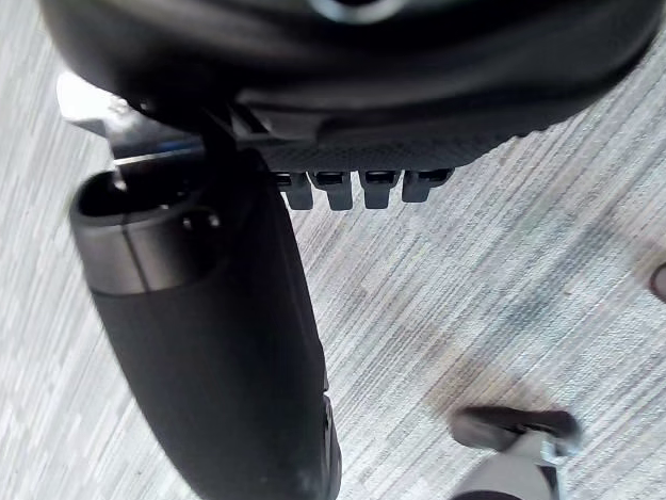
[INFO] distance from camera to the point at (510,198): 0.510 meters
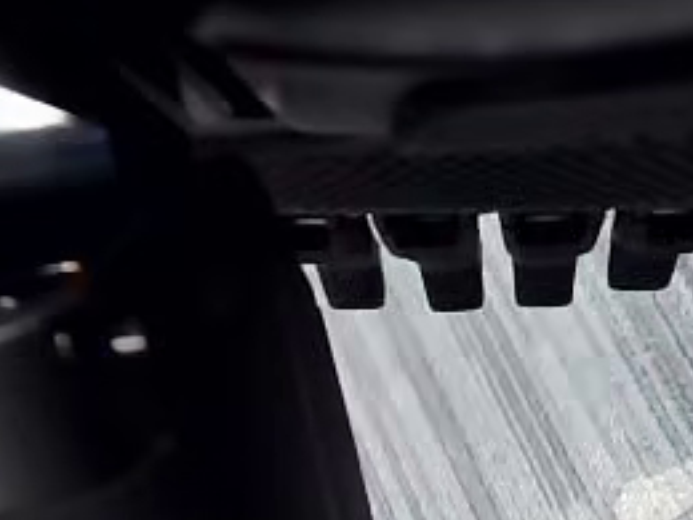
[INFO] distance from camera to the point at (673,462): 0.569 meters
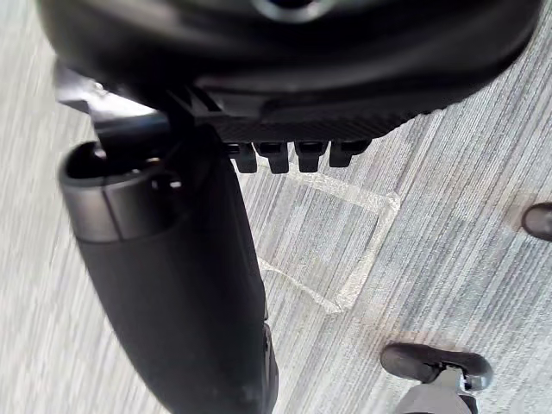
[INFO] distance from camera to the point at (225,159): 0.064 meters
